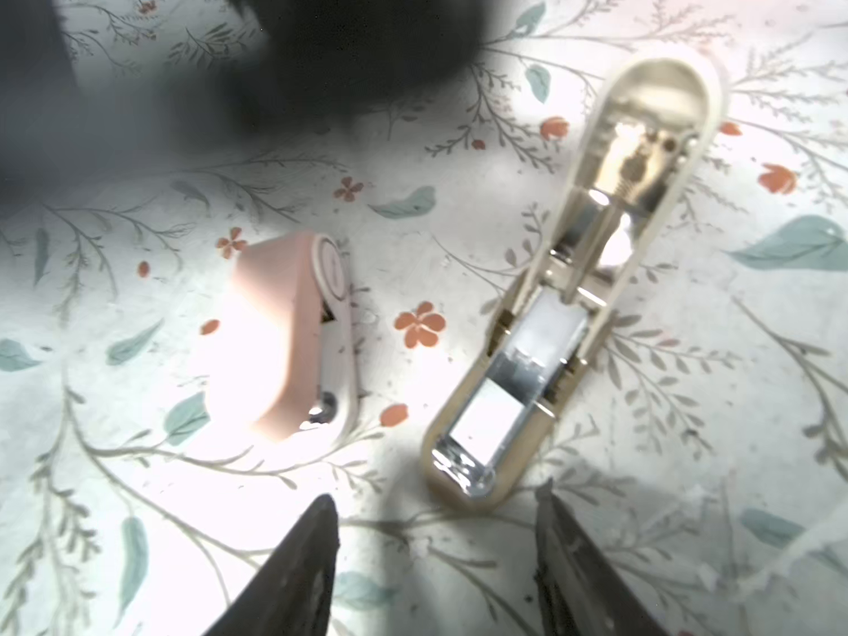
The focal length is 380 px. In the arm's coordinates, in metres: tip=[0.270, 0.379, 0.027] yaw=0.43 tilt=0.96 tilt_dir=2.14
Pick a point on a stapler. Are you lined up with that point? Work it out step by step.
Stapler: at (471, 428)
Spot straight below the gripper: (443, 514)
Error right in the picture ≈ 0.010 m
Error up in the picture ≈ 0.020 m
Picture right, in the arm's axes = (cos(yaw), sin(yaw)) = (cos(0.43), sin(0.43)) = (0.909, 0.417)
Picture up, in the arm's axes = (-sin(yaw), cos(yaw)) = (-0.417, 0.909)
Move = error right * picture right + error up * picture up = 0.010 * (0.909, 0.417) + 0.020 * (-0.417, 0.909) = (0.001, 0.022) m
Goal = tip + move = (0.270, 0.379) + (0.001, 0.022) = (0.271, 0.401) m
Length of the move = sqrt(0.001^2 + 0.022^2) = 0.022 m
Lined up (within 0.02 m)? 0.022 >= 0.02, so no
